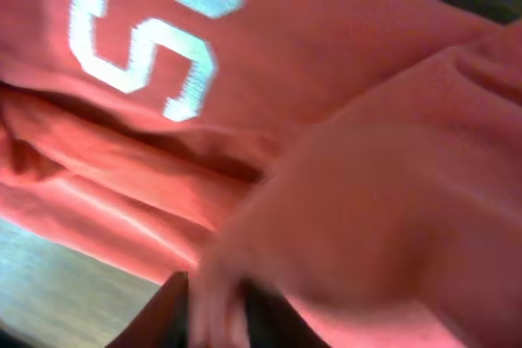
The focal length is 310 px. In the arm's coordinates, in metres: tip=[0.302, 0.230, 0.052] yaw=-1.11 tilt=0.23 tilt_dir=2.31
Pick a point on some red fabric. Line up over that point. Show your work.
Red fabric: at (120, 180)
Where the gripper would land: (242, 204)
Gap right in the picture ≈ -0.055 m
Gap up in the picture ≈ 0.005 m
Picture right, in the arm's axes = (cos(yaw), sin(yaw)) = (cos(-1.11), sin(-1.11)) = (0.445, -0.896)
Picture up, in the arm's axes = (-sin(yaw), cos(yaw)) = (0.896, 0.445)
Move = gap right × picture right + gap up × picture up = -0.055 × (0.445, -0.896) + 0.005 × (0.896, 0.445) = (-0.020, 0.052) m
Target = tip + move = (0.302, 0.230) + (-0.020, 0.052) = (0.282, 0.282) m
Length of the move = √((-0.020)² + 0.052²) = 0.056 m
Already lined up (within 0.02 m)? 0.056 ≥ 0.02, so no
